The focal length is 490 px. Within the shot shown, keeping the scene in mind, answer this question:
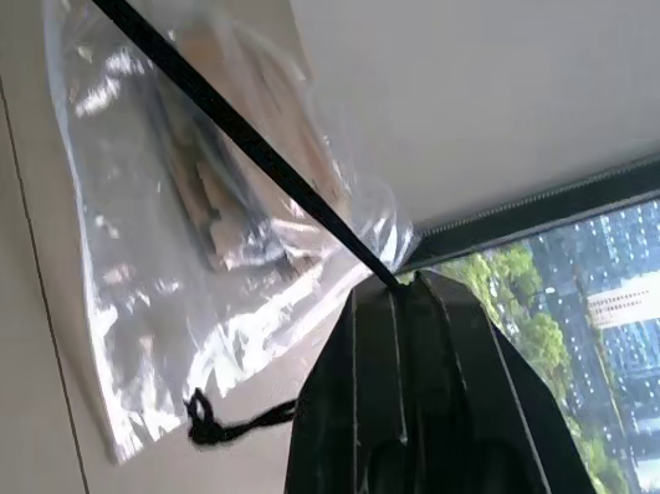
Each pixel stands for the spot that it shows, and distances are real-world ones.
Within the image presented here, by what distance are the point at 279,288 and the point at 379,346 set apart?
0.31m

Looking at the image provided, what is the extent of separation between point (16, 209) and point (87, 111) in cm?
6.6

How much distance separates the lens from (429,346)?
0.232ft

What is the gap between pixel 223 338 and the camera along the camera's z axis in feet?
1.03

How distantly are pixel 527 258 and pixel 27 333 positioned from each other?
1056mm

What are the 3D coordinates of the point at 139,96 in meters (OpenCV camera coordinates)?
(-0.112, -0.089, 0.289)

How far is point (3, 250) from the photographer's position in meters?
0.21

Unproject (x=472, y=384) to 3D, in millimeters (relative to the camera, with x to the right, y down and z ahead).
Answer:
(19, 18, 63)

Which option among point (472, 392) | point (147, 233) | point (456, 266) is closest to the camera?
point (472, 392)

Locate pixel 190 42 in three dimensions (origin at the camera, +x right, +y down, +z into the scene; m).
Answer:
(-0.091, -0.134, 0.320)

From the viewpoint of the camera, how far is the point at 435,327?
2.89 inches

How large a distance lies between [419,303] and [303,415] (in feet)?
0.09

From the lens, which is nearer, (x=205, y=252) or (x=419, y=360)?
(x=419, y=360)

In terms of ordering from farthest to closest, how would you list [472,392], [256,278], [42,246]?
1. [256,278]
2. [42,246]
3. [472,392]

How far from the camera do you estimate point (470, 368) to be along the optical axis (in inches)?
2.55

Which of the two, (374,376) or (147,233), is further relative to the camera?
(147,233)

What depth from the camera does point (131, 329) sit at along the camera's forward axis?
255mm

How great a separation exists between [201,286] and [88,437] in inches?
4.40

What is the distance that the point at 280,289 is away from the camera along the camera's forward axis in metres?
0.38

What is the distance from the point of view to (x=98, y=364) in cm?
23.6

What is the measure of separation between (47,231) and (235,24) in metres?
0.24

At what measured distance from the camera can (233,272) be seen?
338 millimetres

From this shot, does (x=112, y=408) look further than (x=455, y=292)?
Yes
